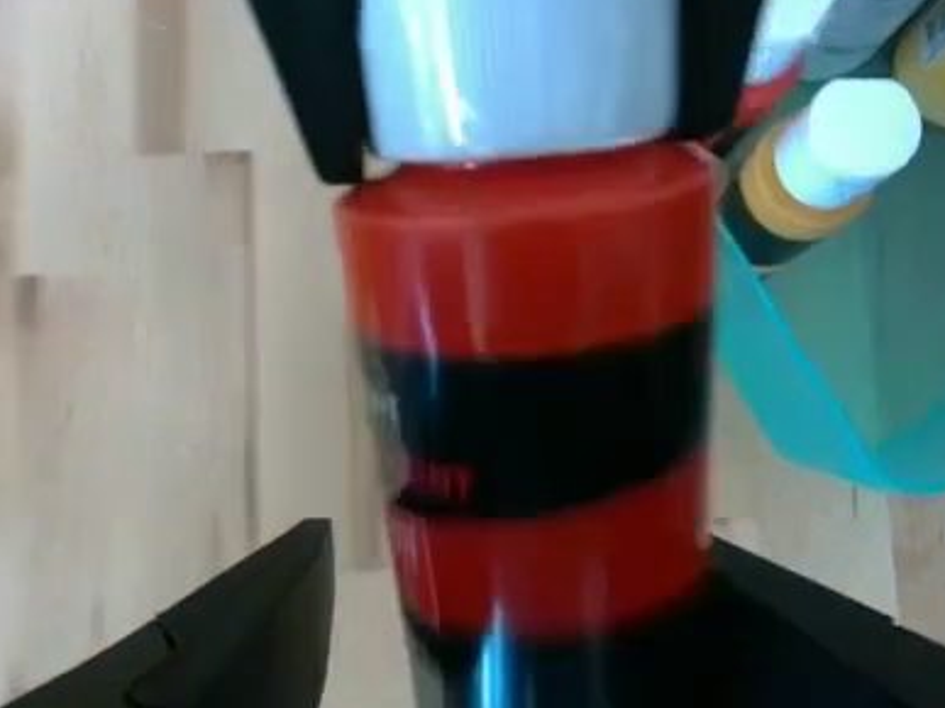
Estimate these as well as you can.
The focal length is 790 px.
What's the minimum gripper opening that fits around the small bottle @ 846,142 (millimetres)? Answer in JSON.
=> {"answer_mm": 30}
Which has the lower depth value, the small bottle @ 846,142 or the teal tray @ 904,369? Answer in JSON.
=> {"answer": "small bottle"}
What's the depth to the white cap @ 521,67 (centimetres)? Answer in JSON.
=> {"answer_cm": 5.5}
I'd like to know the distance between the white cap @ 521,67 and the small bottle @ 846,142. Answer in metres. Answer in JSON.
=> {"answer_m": 0.168}
